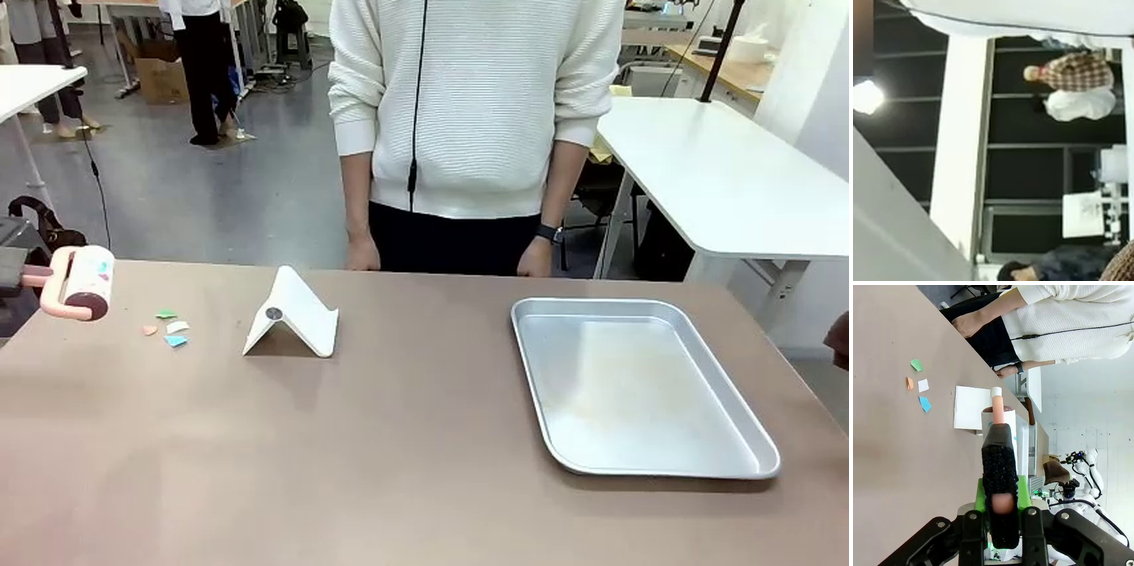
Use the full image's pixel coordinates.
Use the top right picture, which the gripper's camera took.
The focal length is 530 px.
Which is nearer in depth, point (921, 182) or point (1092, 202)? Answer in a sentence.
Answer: Between point (921, 182) and point (1092, 202), the one that comes first in depth is point (1092, 202).
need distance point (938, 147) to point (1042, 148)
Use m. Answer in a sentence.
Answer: As the crow flies, point (938, 147) to point (1042, 148) is 1.33 m.
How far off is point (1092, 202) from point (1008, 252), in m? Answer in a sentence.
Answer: Point (1092, 202) lies at a distance from point (1008, 252) of about 1.68 m.
